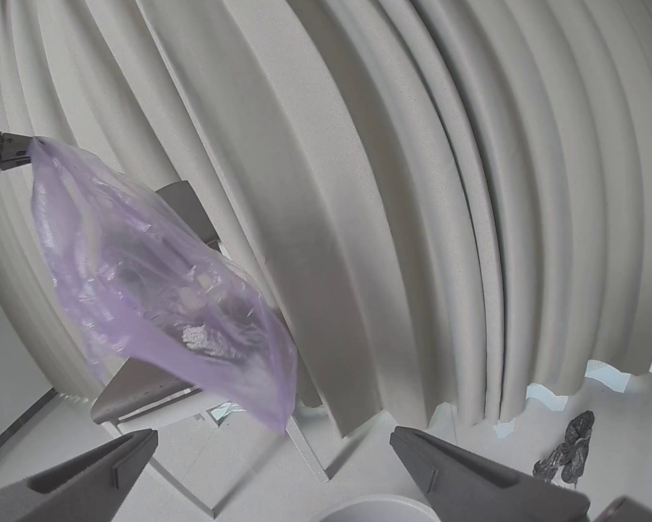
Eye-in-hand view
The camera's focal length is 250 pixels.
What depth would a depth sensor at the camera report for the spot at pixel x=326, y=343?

approx. 0.535 metres

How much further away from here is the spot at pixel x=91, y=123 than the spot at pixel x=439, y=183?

approx. 0.162 metres

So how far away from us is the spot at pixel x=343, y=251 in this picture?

approx. 0.522 metres

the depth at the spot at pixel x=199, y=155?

approx. 0.519 metres

